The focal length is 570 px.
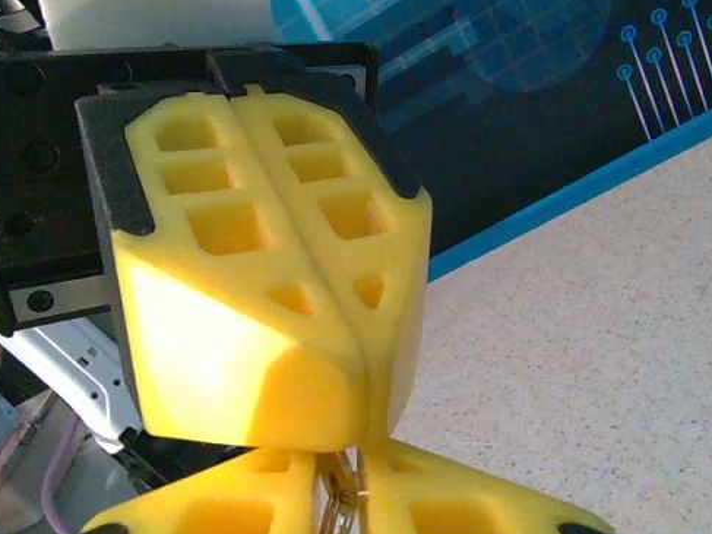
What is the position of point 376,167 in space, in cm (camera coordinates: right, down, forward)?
(0.3, -1.7, 9.7)

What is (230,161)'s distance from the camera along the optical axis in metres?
0.09

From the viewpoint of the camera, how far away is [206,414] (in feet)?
0.26

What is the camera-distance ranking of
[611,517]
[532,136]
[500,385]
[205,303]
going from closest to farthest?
[205,303], [611,517], [500,385], [532,136]

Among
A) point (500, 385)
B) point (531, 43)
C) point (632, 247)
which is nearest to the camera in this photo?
point (500, 385)

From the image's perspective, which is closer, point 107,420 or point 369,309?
point 369,309

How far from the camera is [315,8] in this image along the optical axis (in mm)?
636

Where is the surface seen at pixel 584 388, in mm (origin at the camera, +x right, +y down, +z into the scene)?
(178, 95, 457)

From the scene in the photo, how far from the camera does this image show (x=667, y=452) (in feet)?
1.25

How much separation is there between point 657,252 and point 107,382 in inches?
19.32

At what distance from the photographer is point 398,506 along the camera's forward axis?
69 mm

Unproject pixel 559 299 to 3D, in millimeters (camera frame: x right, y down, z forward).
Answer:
(195, 31, 559)

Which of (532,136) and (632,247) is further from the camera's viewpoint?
(532,136)

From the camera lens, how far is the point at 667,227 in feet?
1.84

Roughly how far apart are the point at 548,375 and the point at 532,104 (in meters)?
0.36

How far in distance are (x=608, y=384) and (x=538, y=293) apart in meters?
0.15

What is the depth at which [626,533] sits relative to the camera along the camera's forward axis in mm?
352

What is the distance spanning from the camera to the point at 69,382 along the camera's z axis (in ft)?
1.37

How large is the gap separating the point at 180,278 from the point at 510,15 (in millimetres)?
680

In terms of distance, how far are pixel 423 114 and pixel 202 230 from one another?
2.127 feet

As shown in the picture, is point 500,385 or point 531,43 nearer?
point 500,385

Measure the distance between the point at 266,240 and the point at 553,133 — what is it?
2.316ft

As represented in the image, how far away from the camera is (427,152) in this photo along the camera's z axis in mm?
717
